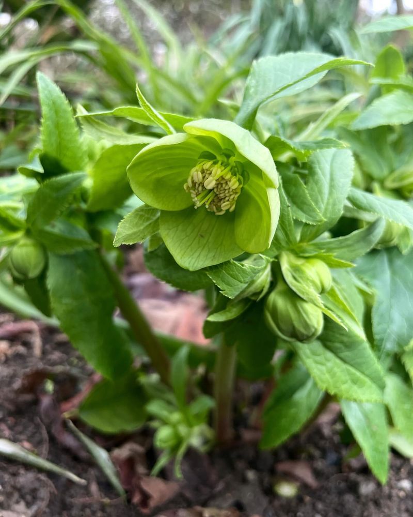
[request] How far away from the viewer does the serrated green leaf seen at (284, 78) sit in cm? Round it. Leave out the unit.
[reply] 26
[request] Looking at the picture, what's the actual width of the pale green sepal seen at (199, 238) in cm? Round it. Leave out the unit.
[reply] 3
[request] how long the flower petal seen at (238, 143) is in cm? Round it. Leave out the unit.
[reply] 3
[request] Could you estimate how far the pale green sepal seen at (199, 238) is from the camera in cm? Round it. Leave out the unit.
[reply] 25
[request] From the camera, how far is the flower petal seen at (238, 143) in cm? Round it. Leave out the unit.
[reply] 22
